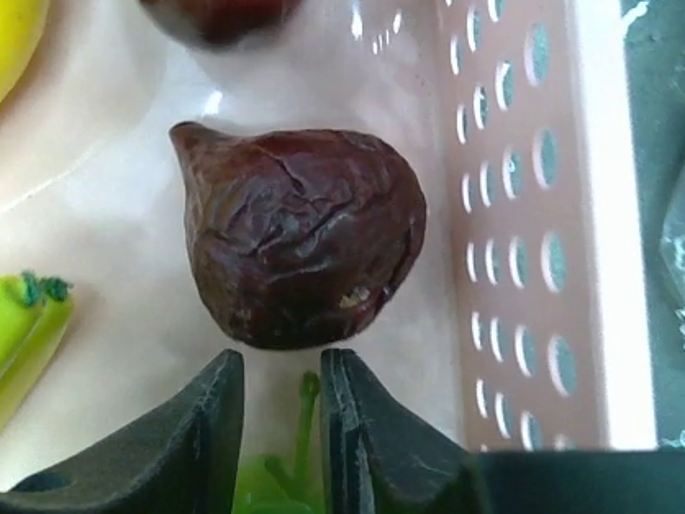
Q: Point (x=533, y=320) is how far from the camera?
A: 10.7 cm
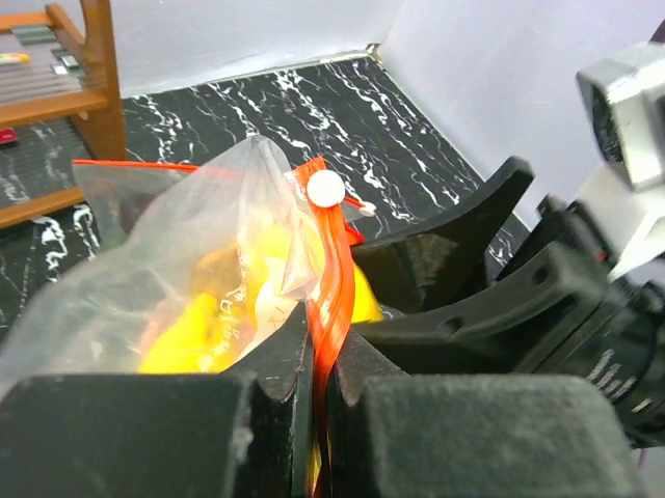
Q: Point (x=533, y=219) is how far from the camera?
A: 79.0 cm
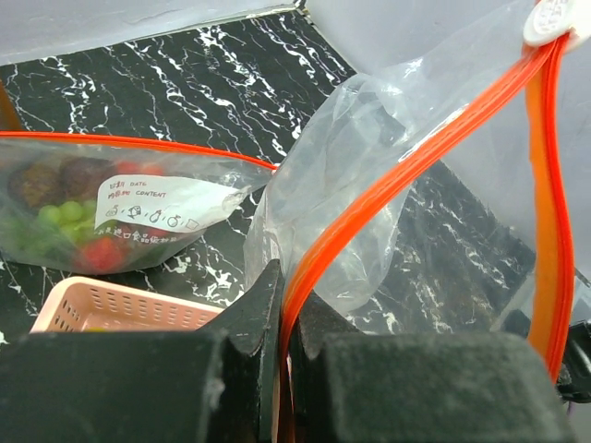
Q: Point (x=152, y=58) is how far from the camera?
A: 59.3 cm
